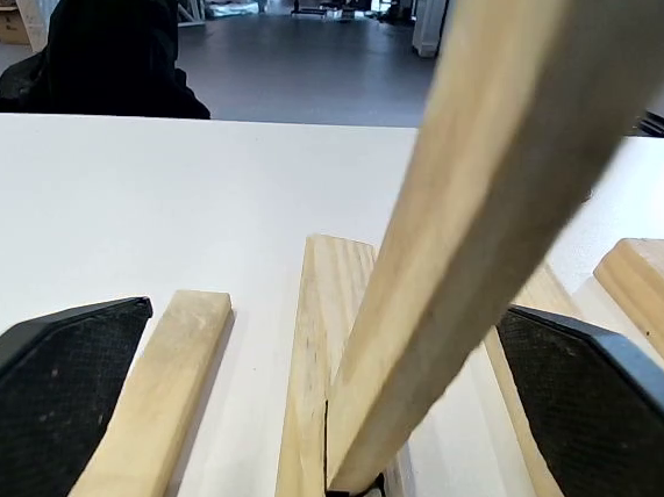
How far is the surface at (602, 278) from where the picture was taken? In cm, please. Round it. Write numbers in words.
Nineteen centimetres.

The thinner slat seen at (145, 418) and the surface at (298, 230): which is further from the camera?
The surface at (298, 230).

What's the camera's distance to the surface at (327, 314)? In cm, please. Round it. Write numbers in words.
Fifteen centimetres.

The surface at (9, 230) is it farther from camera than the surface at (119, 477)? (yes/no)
Yes.

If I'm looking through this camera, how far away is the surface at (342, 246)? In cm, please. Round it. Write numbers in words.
Nineteen centimetres.

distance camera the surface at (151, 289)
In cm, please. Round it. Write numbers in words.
Eighteen centimetres.

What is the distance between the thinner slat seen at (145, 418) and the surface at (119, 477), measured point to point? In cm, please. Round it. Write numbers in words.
Two centimetres.

